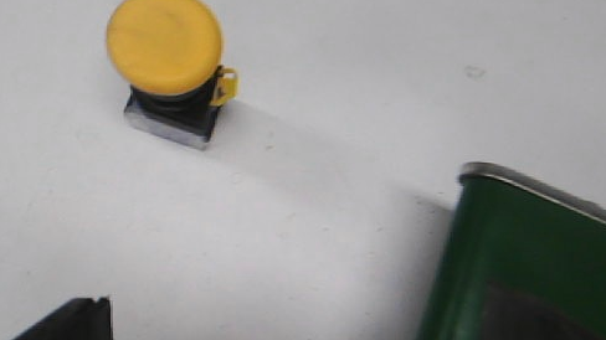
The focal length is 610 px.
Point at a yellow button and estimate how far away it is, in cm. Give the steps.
Position in the image: (164, 32)
Endpoints: (107, 42), (221, 42)
Apparent size = 221 − 107 = 114 px
Real size ≈ 3.7 cm
Distance from the camera = focal length × real size / apparent size = 610 × 3.7 / 114 = 19.8 cm
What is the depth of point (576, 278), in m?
0.21
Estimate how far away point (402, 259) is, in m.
0.27
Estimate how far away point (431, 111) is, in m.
0.29
